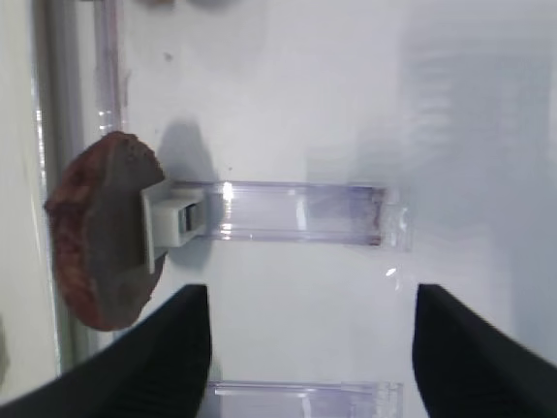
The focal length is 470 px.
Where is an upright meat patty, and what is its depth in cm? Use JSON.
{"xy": [101, 233], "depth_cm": 19.4}
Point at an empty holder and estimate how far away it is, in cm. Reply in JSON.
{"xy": [300, 411], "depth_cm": 30.2}
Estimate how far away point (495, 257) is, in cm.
27.0
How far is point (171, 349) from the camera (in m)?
0.093
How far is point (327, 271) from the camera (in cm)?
28.0
